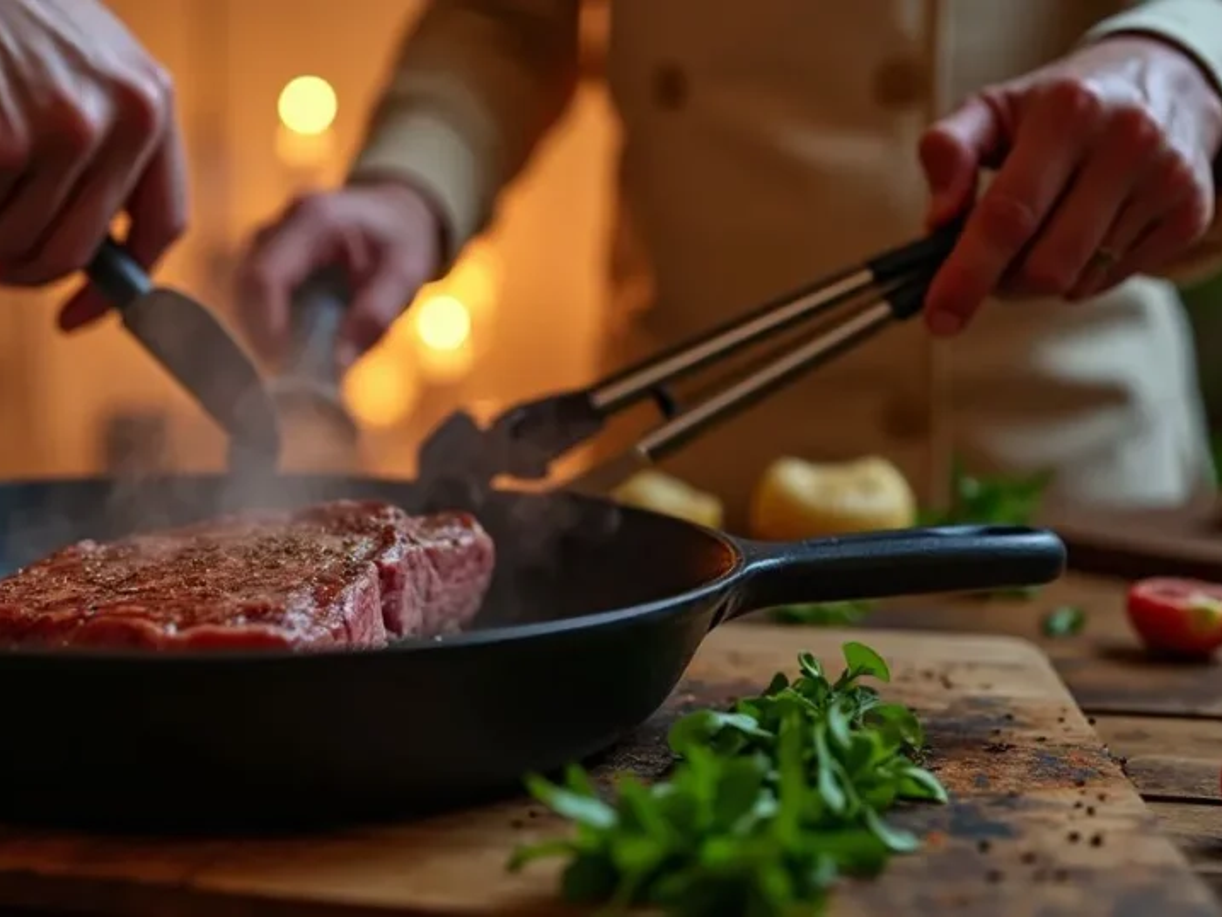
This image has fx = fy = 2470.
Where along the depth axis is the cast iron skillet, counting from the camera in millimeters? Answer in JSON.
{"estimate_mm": 611}
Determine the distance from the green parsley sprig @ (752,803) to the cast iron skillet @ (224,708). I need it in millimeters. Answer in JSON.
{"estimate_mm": 131}
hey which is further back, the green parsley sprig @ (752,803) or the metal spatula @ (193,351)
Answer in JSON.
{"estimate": "metal spatula"}
